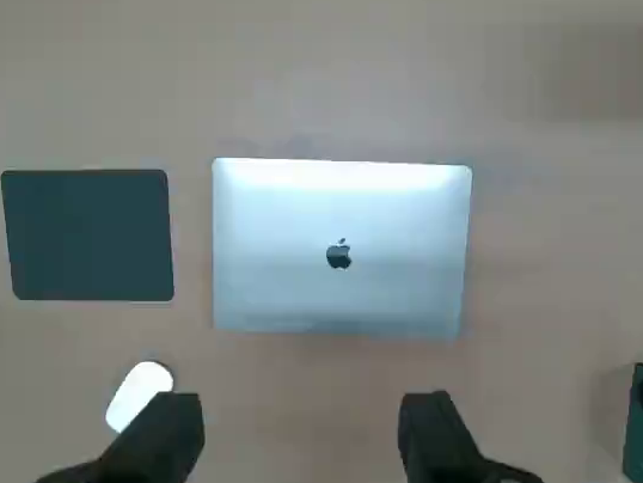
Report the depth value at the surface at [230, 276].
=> 22.3 inches.
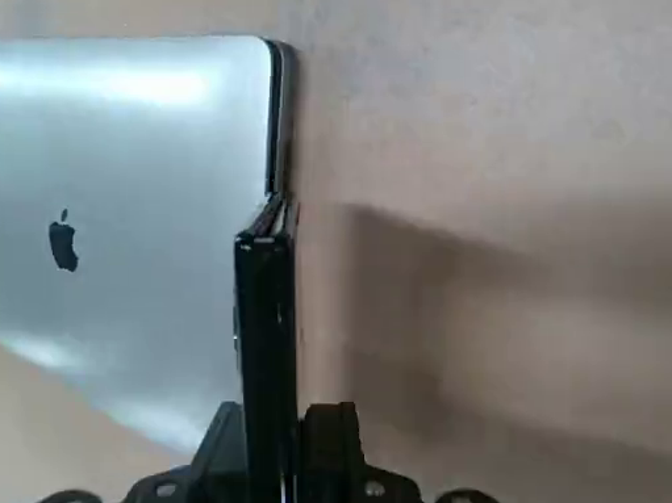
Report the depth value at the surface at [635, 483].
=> 6.0 inches.
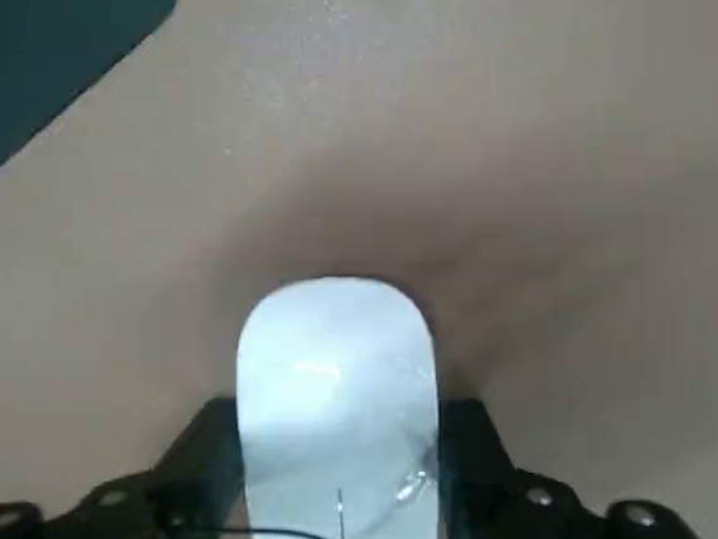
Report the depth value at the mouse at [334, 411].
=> 5.2 inches.
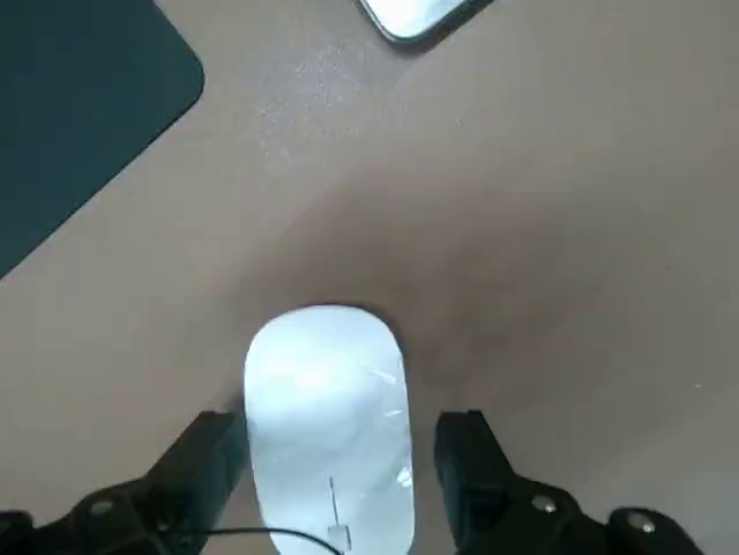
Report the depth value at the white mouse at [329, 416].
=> 6.1 inches.
